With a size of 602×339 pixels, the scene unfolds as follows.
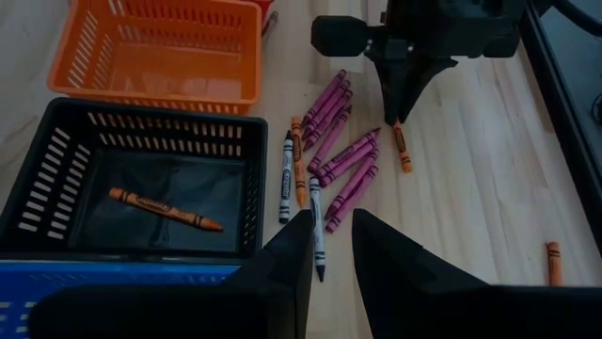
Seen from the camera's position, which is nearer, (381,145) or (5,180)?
(5,180)

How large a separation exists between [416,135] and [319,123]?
0.110 meters

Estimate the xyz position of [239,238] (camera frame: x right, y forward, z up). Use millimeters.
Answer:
(-52, 248, -55)

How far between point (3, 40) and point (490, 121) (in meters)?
0.511

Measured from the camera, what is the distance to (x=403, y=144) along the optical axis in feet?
1.039

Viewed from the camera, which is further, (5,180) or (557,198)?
(557,198)

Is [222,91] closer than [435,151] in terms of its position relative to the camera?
Yes

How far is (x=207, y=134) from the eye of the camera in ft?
0.812

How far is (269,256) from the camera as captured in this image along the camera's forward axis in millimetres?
70

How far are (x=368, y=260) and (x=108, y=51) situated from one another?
31.4 centimetres

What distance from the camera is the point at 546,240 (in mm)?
312

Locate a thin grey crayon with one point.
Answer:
(316,226)

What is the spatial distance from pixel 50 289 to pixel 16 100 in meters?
0.174

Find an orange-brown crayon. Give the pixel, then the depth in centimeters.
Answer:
(166,209), 24.1 centimeters

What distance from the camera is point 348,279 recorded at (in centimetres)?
25.6

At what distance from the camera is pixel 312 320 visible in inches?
9.35

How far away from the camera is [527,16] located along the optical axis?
447 mm

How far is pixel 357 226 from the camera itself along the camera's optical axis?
0.101m

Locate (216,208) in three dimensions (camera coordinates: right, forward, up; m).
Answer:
(-0.073, 0.256, -0.031)
